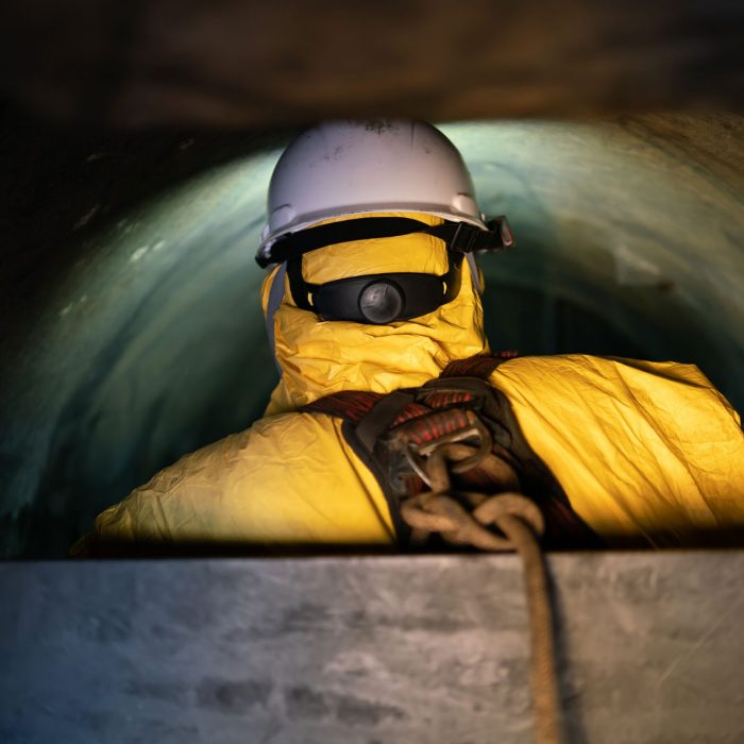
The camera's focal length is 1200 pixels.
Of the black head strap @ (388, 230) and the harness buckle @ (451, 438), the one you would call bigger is the black head strap.
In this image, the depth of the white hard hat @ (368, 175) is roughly 53.7 inches.
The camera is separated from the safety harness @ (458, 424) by 41.5 inches.
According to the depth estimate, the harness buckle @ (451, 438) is 40.5 inches from the camera.
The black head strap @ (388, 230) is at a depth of 51.7 inches.
